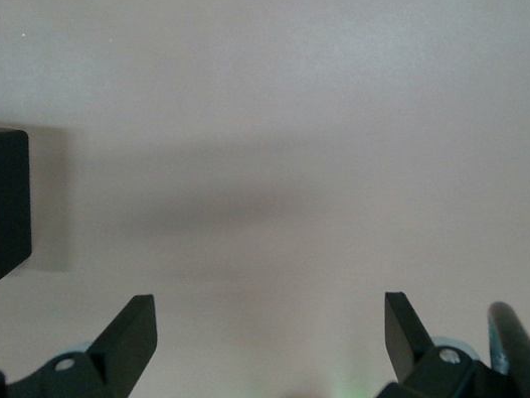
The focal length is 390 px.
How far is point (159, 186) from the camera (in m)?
0.65
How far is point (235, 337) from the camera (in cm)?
68.9
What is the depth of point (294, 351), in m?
0.69
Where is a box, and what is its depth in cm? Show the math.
Position in the image: (3, 207)
Edges: (2, 128), (2, 278)
Apparent span = 278 − 128 = 150 px
True span ≈ 23.3 cm
Depth = focal length × true span ÷ apparent span = 390 × 23.3 ÷ 150 = 60.6 cm
